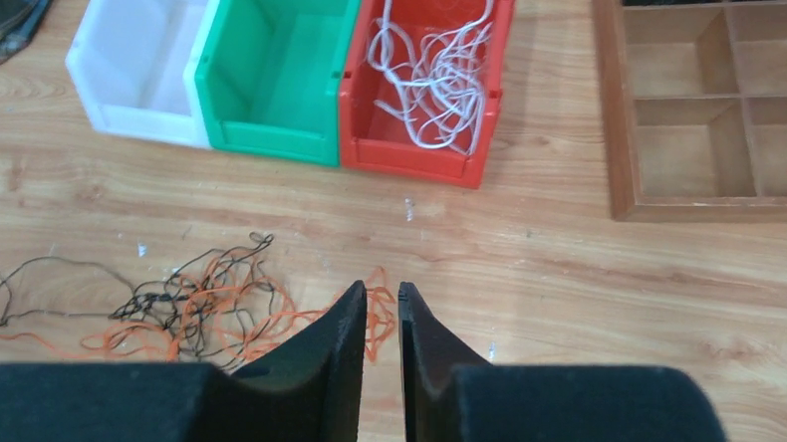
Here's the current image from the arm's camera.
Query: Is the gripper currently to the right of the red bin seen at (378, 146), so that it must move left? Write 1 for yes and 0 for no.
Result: 1
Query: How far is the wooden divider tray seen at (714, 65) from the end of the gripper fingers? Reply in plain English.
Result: The straight-line distance between the gripper tips and the wooden divider tray is 385mm.
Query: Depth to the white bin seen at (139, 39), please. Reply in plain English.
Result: Seen from the camera, the white bin seen at (139, 39) lies at a depth of 419mm.
